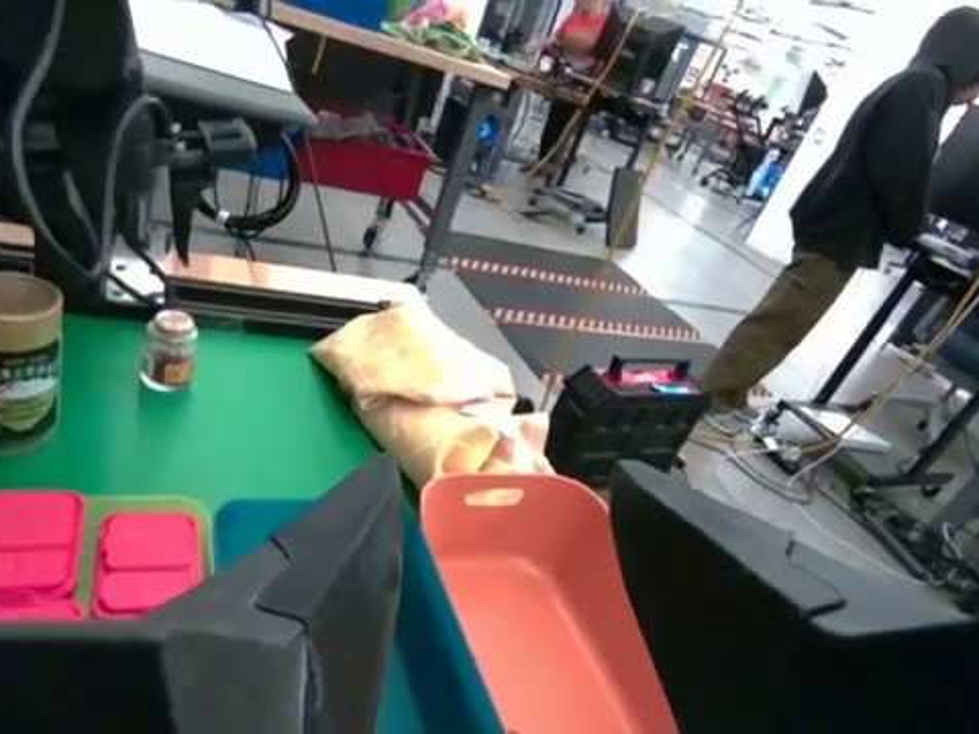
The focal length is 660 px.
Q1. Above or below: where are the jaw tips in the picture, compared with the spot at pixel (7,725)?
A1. above

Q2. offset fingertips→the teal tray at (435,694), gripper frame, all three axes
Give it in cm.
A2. left: 1.9, down: 24.8, forward: 19.0

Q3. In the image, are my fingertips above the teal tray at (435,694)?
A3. yes

